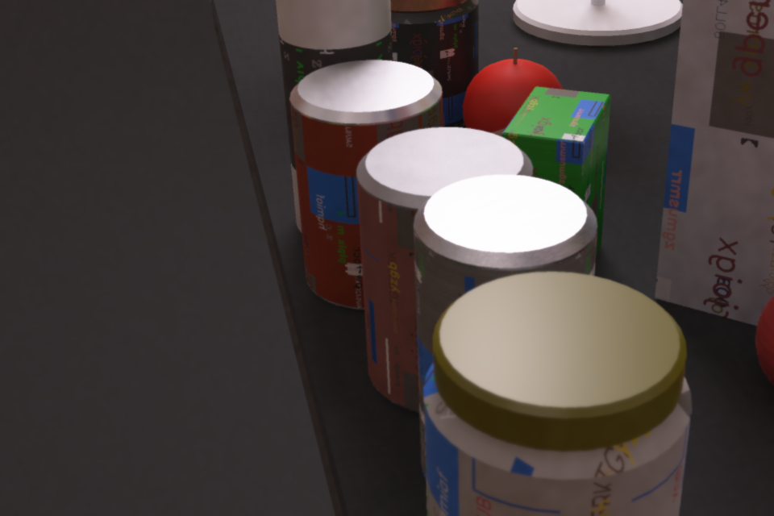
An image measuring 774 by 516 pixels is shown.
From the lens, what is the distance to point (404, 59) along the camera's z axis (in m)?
0.719

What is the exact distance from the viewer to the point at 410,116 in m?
0.526

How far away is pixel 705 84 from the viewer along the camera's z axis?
1.674 ft

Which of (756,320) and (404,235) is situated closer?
(404,235)

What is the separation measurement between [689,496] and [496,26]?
0.565m

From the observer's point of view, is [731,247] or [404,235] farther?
[731,247]

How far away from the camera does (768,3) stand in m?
0.479

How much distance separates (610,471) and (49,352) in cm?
187.1

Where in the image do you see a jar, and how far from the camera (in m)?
(555,401), 0.296 m

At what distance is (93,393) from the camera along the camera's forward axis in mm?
1936

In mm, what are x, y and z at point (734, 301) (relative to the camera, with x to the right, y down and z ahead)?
(169, 21, 553)

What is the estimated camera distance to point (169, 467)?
1764 millimetres

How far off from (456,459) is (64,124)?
277.9 cm

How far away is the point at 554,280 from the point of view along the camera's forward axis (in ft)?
1.138

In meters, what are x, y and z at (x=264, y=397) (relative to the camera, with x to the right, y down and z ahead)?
(-0.206, 0.235, 1.905)

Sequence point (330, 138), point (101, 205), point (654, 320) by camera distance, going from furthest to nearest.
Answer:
point (101, 205)
point (330, 138)
point (654, 320)

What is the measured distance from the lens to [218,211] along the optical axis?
248.4 cm

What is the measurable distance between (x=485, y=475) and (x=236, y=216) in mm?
2187
